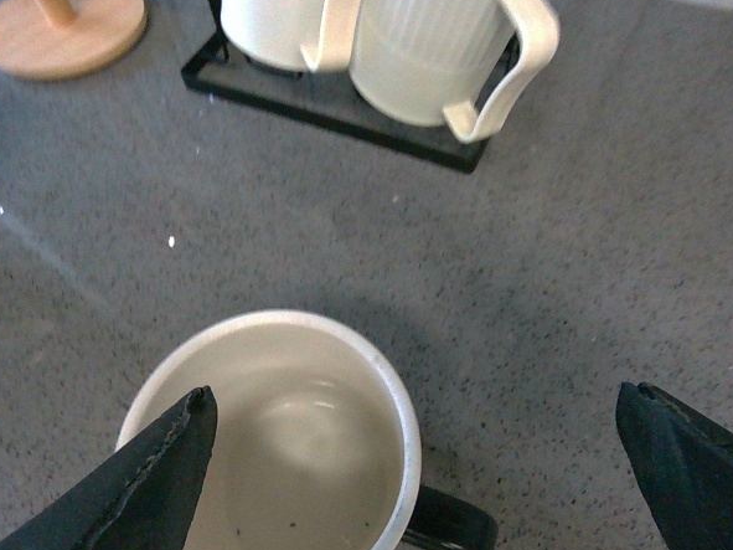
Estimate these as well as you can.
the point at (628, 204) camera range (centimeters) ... 30.6
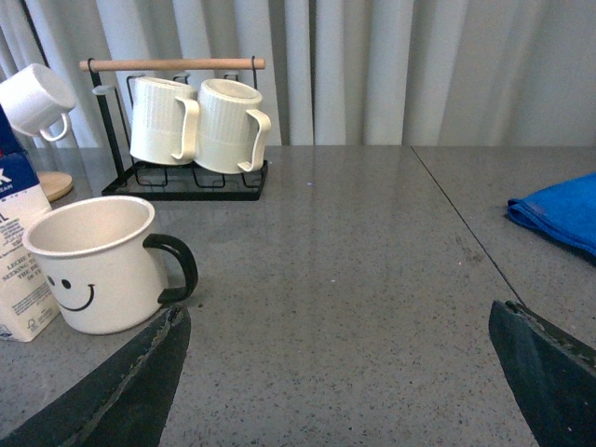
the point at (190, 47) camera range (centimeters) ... 65.4
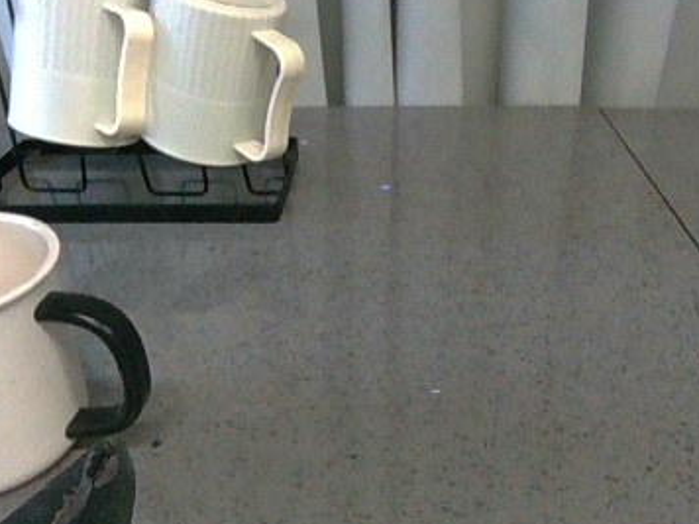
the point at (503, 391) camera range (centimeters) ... 35.8
